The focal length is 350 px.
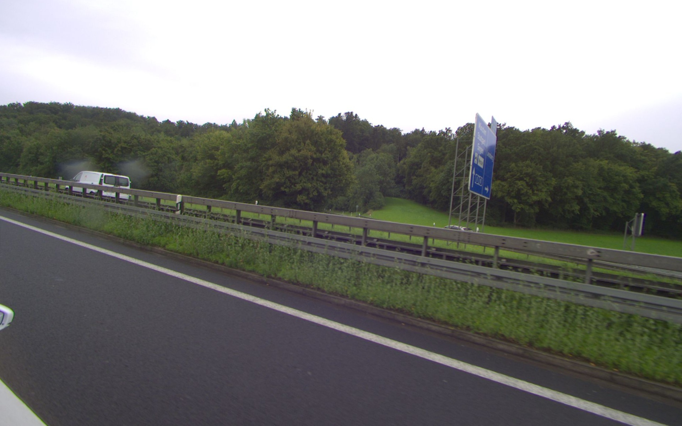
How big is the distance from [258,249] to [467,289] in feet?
15.7

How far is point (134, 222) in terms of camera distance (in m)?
11.4

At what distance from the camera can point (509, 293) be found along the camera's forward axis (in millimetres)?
6450

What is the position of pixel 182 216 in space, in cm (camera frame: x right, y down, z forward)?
(-462, -17, 1010)

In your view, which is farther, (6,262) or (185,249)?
(185,249)

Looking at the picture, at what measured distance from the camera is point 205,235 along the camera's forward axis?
30.8 feet

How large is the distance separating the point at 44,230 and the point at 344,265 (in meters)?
10.1

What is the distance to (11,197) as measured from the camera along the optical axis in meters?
16.8

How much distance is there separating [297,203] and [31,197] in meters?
23.9

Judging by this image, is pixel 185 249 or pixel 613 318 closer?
pixel 613 318

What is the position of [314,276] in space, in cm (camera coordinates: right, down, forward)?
(-59, 108, 729)

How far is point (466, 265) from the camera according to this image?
612 cm

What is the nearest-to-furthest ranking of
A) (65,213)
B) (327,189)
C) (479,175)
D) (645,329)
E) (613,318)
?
1. (645,329)
2. (613,318)
3. (65,213)
4. (479,175)
5. (327,189)

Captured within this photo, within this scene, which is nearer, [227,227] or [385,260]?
[385,260]

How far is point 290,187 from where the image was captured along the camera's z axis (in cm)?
3797

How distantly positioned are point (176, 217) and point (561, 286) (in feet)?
31.9

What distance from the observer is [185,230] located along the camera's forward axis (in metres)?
10.1

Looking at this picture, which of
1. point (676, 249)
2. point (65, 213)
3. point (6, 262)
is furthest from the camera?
point (676, 249)

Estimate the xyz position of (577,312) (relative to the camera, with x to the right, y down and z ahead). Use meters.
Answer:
(3.49, 1.28, 5.22)

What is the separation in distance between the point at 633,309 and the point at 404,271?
3.68 metres

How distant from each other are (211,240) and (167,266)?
1.36 meters

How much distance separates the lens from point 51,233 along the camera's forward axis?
10616 mm

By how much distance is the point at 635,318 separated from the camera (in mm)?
5210
